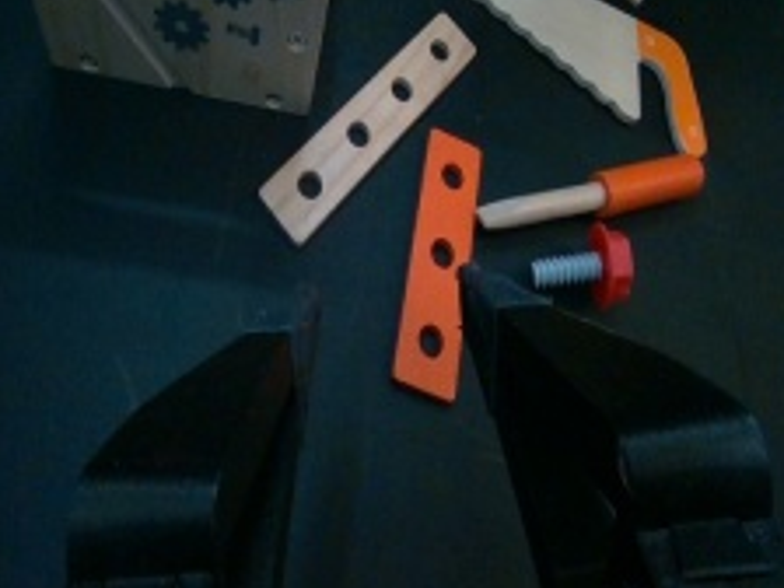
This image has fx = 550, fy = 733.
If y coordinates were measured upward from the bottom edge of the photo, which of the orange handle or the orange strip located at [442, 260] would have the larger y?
the orange handle
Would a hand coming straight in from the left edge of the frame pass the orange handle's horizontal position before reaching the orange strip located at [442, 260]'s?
no
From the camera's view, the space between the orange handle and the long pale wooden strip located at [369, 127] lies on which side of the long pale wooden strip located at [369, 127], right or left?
right
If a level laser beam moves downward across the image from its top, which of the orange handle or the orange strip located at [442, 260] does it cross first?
the orange handle
